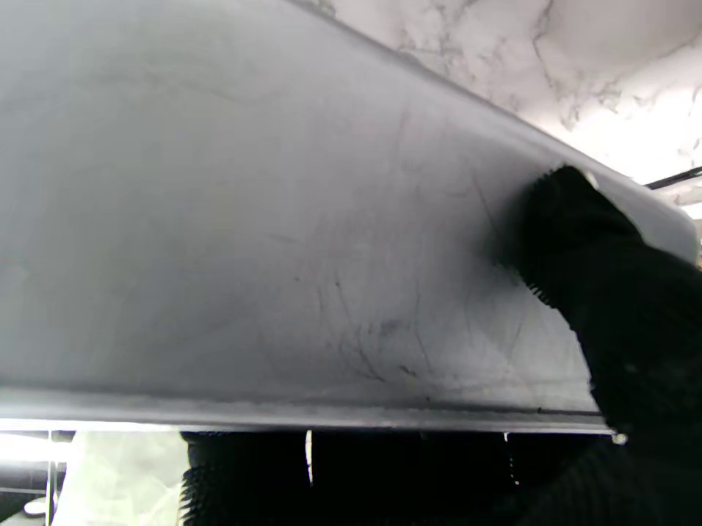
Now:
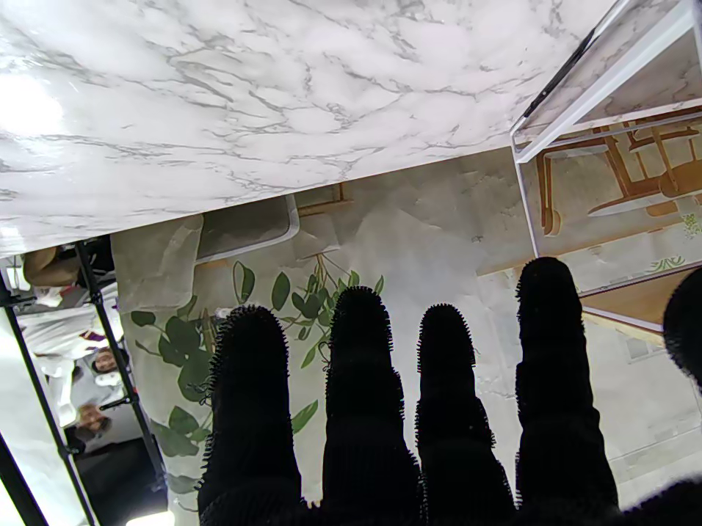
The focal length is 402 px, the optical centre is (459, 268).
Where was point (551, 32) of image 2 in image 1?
[681, 153]
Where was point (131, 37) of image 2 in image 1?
[397, 21]
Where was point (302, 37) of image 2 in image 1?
[511, 78]
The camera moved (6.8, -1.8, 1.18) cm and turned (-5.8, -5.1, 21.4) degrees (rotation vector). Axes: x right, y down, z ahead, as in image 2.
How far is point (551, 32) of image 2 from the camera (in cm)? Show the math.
In image 1: (681, 153)
Lens distortion: small
Without the rotation = (681, 153) rotated by (5.8, 5.1, -21.4) degrees = (669, 12)
Disparity in x = 669 - 551 = 118 px
Pixels from centre = 669 - 459 = 210 px
Depth = (focal length * move right - pixels from centre * move ahead) / disparity = (402 * 6.8 - 210 * 1.18) / 118 = (2733.6 - 247.8) / 118 = 2485.8 / 118 = 21.1 cm
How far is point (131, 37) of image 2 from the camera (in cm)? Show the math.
In image 1: (397, 21)
Lens distortion: small
Without the rotation = (397, 21) rotated by (5.8, 5.1, -21.4) degrees = (332, 4)
Disparity in x = 332 - 131 = 201 px
Pixels from centre = 332 - 459 = -127 px
Depth = (focal length * move right - pixels from centre * move ahead) / disparity = (402 * 6.8 - (-127) * 1.18) / 201 = (2733.6 - (-149.86)) / 201 = 2883.46 / 201 = 14.3 cm
